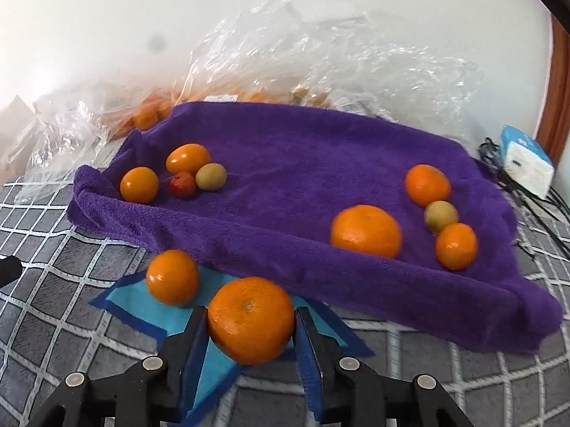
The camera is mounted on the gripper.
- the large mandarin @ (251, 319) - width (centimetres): 4
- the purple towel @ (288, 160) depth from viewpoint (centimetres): 24
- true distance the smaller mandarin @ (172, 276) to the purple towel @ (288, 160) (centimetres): 16
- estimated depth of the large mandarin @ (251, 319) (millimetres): 103
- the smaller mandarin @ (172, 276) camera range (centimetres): 14
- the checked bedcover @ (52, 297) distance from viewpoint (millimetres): 156
